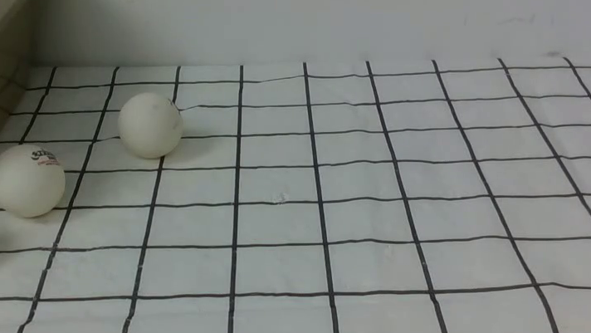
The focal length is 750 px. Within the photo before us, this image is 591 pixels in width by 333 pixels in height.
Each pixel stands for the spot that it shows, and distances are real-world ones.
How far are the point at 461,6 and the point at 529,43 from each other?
6.0 centimetres

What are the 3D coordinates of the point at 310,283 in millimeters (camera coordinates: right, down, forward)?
(7, 57, 364)

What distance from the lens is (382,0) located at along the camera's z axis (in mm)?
565

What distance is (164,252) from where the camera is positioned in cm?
38.6

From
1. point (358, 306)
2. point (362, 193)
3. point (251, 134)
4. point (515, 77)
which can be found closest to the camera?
point (358, 306)

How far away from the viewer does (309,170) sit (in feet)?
1.49

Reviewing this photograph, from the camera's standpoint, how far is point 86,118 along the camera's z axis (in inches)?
20.43

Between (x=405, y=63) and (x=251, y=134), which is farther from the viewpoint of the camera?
(x=405, y=63)

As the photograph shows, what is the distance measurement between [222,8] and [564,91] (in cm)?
24.8

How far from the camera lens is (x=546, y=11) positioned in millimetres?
570

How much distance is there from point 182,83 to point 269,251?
0.22 m

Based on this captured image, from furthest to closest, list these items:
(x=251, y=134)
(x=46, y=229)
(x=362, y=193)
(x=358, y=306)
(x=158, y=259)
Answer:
(x=251, y=134), (x=362, y=193), (x=46, y=229), (x=158, y=259), (x=358, y=306)

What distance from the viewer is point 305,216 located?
414 millimetres

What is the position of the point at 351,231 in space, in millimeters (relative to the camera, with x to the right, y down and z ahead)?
(30, 34, 401)

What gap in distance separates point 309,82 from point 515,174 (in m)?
0.17

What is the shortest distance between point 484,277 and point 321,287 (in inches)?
3.08

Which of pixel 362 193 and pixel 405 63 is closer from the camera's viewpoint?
pixel 362 193

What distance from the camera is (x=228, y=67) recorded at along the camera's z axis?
58.6cm

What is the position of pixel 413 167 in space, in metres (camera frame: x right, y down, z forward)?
(0.070, 0.001, 0.457)

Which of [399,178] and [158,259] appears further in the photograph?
[399,178]

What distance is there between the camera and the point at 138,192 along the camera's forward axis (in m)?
0.44

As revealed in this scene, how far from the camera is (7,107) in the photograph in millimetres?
508

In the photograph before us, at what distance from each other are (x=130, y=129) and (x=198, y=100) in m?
0.09
